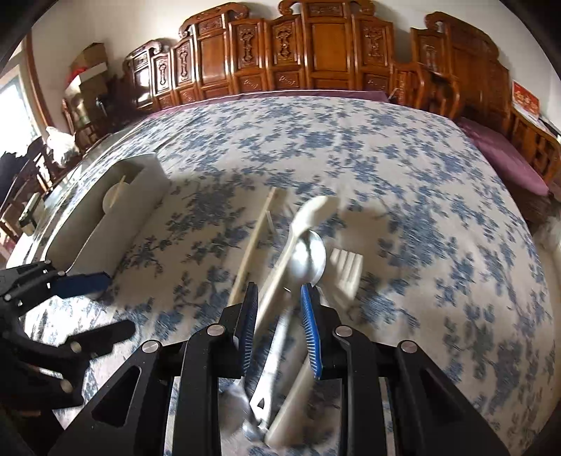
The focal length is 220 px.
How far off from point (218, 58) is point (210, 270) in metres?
1.383

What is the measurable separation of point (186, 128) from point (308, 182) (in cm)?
38.6

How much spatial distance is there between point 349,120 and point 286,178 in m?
0.223

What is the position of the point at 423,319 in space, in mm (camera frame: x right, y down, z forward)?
(110, 63, 129)

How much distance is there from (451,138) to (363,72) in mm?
815

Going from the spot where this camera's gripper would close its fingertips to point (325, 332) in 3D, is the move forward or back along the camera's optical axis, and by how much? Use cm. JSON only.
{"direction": "back", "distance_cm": 5.0}

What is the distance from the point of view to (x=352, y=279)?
0.149 metres

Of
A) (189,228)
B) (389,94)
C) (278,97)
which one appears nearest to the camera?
(189,228)

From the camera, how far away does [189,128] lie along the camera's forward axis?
0.440 meters

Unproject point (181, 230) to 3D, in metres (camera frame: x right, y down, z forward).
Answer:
(-0.108, -0.007, 0.220)

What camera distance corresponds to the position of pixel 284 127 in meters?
0.358

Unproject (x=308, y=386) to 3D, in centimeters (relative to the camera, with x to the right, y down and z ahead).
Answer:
(1.9, 9.7, 11.5)

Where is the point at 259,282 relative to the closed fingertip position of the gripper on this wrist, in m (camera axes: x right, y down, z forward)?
(-0.017, 0.000, 0.041)

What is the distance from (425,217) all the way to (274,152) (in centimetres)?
22.0

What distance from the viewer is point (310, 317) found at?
9.0 cm

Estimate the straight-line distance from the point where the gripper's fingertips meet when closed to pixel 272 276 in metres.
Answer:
0.044

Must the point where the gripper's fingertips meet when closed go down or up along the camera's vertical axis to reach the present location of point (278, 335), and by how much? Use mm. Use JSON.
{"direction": "down", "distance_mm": 33}

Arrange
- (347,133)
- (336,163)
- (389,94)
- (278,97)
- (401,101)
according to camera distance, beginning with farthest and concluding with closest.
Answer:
(389,94)
(401,101)
(278,97)
(347,133)
(336,163)

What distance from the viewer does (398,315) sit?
5.37 inches

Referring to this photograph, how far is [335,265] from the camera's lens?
15.4 centimetres

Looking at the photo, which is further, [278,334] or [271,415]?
[278,334]

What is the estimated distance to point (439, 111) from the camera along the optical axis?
0.527 meters

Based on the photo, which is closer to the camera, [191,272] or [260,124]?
[191,272]

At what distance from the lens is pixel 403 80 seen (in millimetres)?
569

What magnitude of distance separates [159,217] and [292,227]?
0.569 ft

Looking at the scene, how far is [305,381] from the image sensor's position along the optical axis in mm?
117

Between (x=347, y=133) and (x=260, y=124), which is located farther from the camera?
(x=260, y=124)
